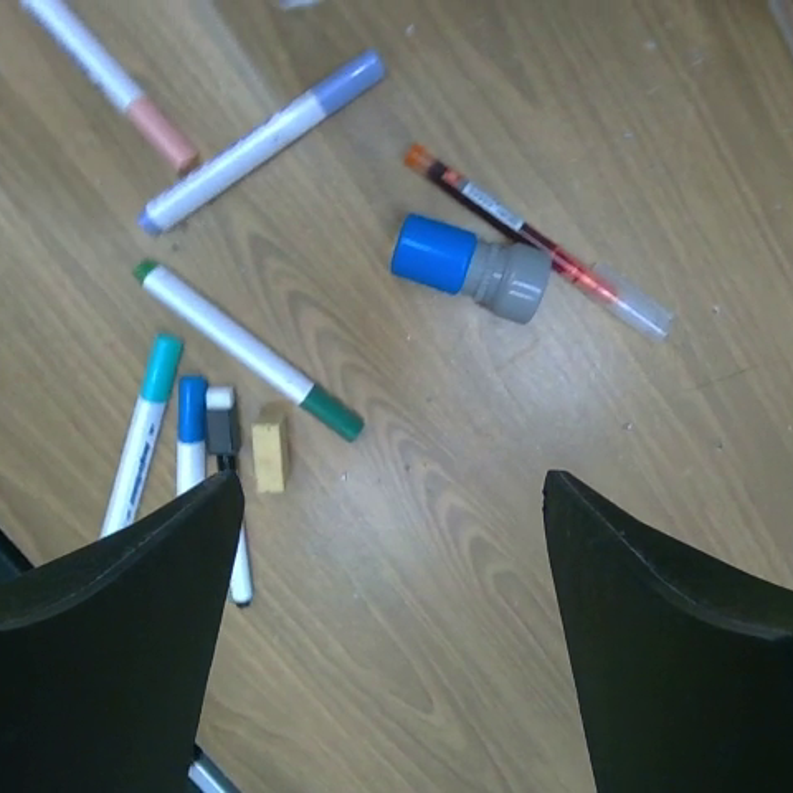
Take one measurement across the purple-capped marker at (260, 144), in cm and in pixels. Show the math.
True size ≈ 12.3 cm
Edges: (143, 227), (381, 60)
Size in pixels = √((381 − 143)² + (227 − 60)²) = 291 px
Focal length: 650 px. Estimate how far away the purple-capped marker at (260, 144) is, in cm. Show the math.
Depth = focal length × true size / size in pixels = 650 × 12.3 / 291 = 27.5 cm
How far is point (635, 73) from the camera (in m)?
0.279
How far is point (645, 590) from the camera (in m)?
0.083
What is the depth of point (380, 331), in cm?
30.1
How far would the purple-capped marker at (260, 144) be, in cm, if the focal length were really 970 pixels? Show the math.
Depth = focal length × true size / size in pixels = 970 × 12.3 / 291 = 41.0 cm
